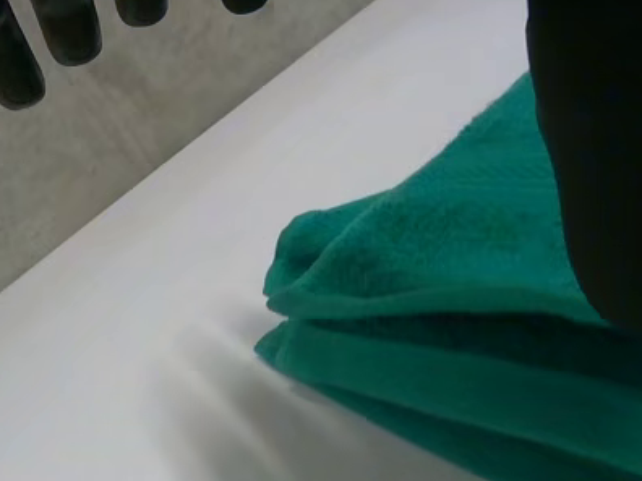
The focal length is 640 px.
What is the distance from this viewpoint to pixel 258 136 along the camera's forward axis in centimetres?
57.7

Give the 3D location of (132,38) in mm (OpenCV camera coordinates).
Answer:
(-192, -206, 633)

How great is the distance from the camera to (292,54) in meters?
0.727

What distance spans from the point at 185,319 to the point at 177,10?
1.313ft

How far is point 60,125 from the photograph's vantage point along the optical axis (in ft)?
2.006

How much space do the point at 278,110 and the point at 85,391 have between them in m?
0.334

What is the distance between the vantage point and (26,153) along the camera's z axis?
59.9 centimetres

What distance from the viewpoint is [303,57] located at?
2.345 feet

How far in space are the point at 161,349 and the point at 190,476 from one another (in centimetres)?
10.9

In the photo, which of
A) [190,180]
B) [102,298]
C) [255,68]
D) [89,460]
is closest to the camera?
[89,460]

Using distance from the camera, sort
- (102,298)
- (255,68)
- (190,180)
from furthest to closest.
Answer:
(255,68) > (190,180) > (102,298)

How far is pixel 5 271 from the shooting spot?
1.986 feet

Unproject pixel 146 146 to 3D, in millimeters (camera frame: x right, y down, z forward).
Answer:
(-184, -99, 659)

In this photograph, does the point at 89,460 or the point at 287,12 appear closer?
the point at 89,460

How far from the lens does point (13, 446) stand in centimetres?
35.6

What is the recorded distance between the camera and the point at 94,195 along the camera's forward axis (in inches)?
25.16

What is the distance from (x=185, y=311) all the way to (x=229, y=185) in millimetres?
157

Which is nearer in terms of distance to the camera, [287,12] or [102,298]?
[102,298]

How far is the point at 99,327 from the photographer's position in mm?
428

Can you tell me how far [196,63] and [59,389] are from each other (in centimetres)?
40.4

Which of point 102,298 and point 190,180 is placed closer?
point 102,298

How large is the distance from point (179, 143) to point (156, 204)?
4.88 inches

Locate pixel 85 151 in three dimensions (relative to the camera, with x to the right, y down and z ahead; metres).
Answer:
(-0.239, -0.091, 0.627)
